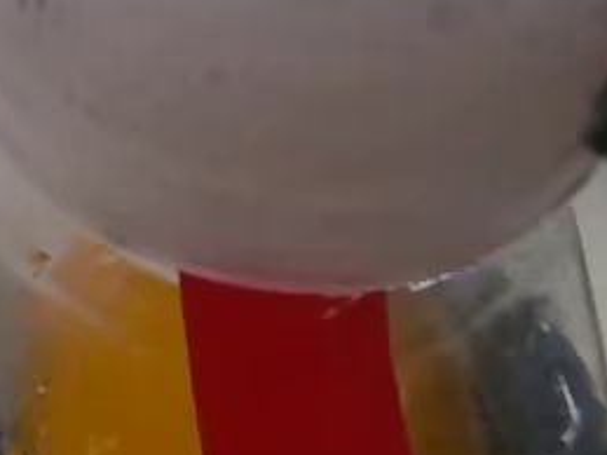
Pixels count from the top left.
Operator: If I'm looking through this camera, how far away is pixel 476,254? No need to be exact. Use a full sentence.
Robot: The range from the camera to pixel 476,254 is 7 cm.
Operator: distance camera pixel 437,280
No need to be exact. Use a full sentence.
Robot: From the viewpoint of this photo, pixel 437,280 is 6 cm away.
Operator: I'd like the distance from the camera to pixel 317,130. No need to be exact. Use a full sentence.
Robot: Looking through the camera, pixel 317,130 is about 6 cm away.
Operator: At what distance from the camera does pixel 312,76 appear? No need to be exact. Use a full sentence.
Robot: The range from the camera to pixel 312,76 is 6 cm.
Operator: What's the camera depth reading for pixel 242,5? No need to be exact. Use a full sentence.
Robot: Pixel 242,5 appears at a camera distance of 6 cm.
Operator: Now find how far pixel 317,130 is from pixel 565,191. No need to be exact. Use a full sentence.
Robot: The Euclidean distance from pixel 565,191 to pixel 317,130 measures 2 cm.
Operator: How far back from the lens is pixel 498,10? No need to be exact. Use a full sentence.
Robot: The distance between the lens and pixel 498,10 is 6 cm.
